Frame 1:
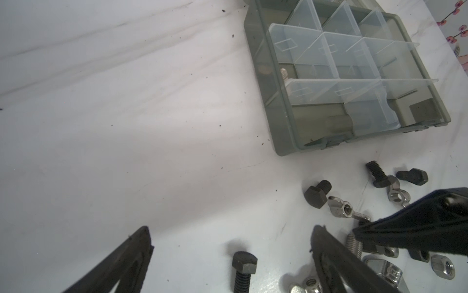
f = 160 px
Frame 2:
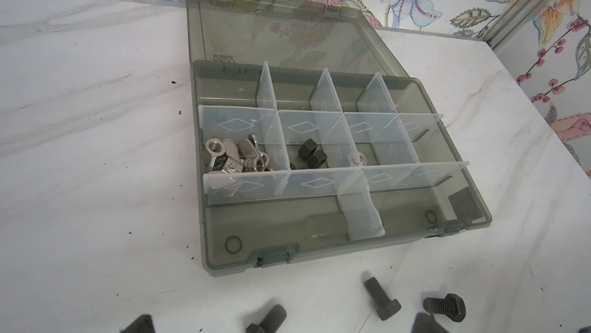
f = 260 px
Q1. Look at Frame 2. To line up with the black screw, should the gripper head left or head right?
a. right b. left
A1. a.

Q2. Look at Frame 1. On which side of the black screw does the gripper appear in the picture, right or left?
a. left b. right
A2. a.

